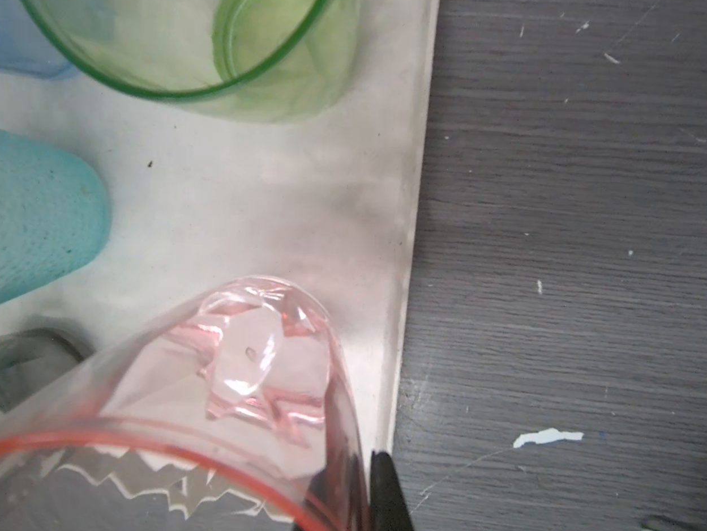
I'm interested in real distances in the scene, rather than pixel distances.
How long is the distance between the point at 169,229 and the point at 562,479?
0.753 ft

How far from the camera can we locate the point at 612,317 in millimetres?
173

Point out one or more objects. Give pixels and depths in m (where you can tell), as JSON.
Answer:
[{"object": "pink glass", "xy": [179, 441]}, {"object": "tray", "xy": [380, 240], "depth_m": 0.179}]

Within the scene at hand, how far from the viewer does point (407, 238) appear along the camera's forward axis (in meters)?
0.177

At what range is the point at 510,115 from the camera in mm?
166

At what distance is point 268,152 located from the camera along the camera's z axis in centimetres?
18.2

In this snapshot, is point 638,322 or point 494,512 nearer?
point 638,322

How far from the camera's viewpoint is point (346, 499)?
92 mm

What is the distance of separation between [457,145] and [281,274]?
10.2 centimetres

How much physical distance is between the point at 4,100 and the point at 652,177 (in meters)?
0.310

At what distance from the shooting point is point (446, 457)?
196mm

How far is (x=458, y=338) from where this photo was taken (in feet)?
0.608

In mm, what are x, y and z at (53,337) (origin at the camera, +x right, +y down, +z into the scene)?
(-151, 34, 204)

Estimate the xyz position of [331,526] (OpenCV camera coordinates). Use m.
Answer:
(-0.004, 0.049, 0.080)

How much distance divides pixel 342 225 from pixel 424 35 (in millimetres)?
87

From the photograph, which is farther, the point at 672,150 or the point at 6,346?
the point at 6,346

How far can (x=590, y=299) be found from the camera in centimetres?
17.3
